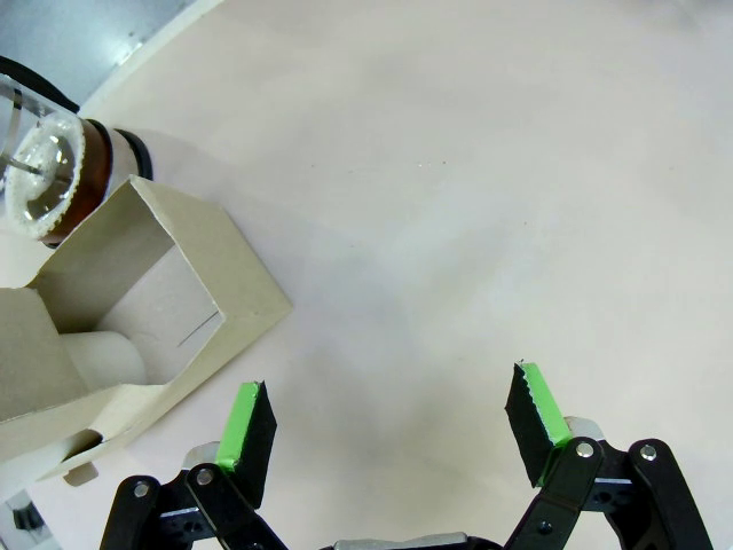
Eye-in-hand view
Subtracting the depth of the brown cardboard carrier @ (218,269) from that of point (143,75) gives 9.3 centimeters.
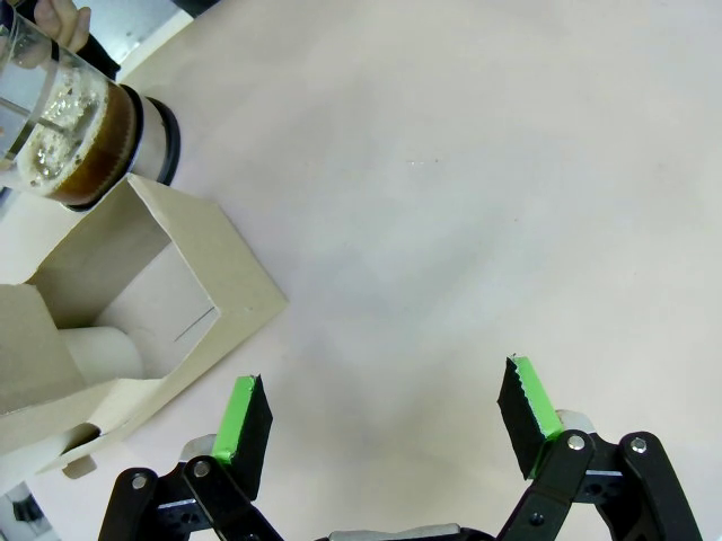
Subtracting the depth of point (221,333) from that of point (359,183) gives 6.4 centimeters.
